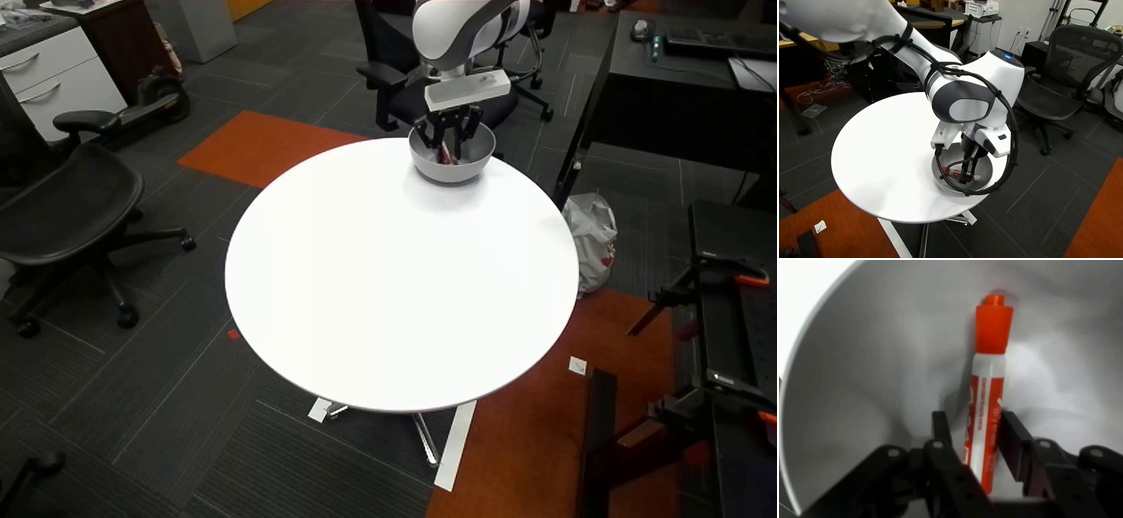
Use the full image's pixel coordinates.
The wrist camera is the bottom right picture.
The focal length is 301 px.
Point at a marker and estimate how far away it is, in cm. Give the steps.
Position in the image: (986, 409)
Edges: (970, 392), (1002, 395)
Apparent span = √((1002 - 970)² + (395 - 392)²) = 32 px
True span ≈ 1.6 cm
Depth = focal length · true span / apparent span = 301 · 1.6 / 32 = 15.1 cm
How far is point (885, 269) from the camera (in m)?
0.107
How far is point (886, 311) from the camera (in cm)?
13.0
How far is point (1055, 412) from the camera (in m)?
0.170
